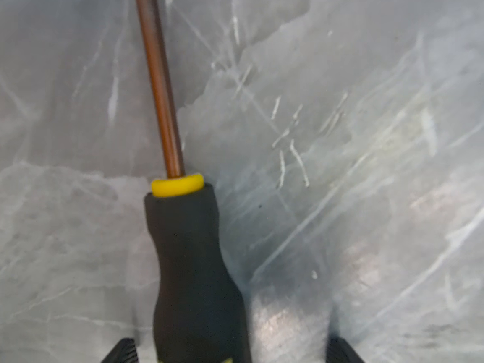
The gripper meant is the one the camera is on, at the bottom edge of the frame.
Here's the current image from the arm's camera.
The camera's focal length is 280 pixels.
1. I want to know the distance between the gripper fingertips and the screwdriver. A rough figure will do.
3 centimetres
